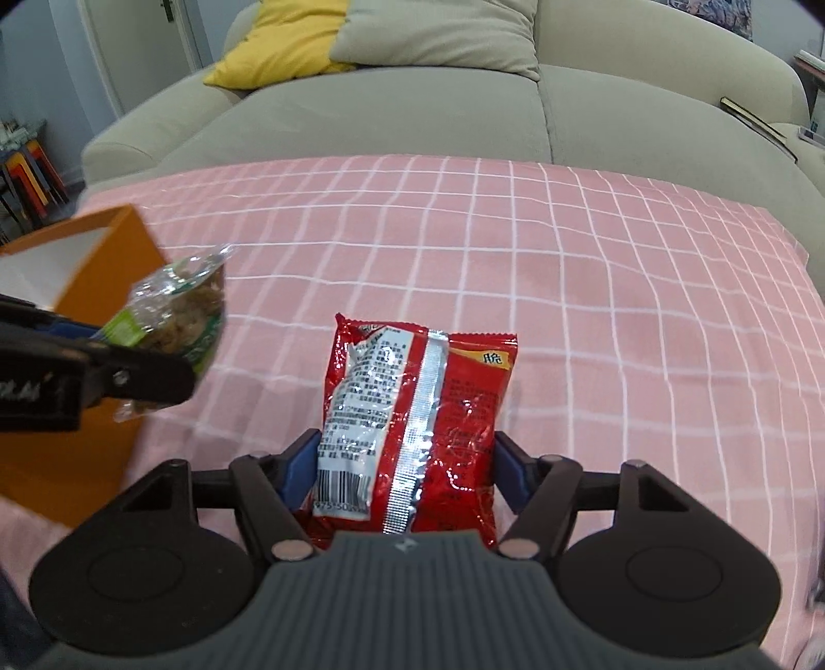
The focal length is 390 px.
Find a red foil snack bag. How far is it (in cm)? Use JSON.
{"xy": [413, 396], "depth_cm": 13.4}
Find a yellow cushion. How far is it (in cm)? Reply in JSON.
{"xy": [290, 38], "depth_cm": 67.4}
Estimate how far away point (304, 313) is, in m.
0.280
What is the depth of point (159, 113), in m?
0.643
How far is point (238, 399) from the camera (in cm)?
24.0
